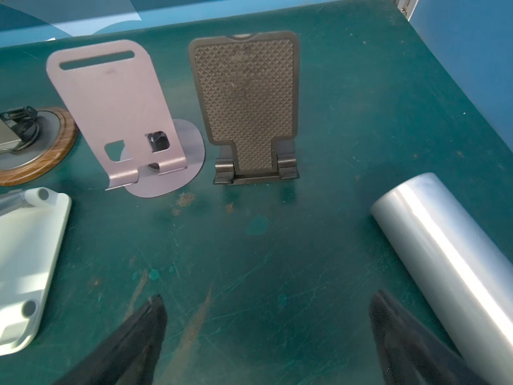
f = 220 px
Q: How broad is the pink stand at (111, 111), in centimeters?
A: 5.9 cm
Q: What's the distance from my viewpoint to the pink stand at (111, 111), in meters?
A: 0.145 m
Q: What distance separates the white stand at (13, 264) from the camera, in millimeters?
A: 169 mm
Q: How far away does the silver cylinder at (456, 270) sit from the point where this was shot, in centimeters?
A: 12.3 cm
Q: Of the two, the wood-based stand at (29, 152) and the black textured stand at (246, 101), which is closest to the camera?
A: the black textured stand
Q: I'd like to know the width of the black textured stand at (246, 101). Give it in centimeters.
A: 6.7 cm
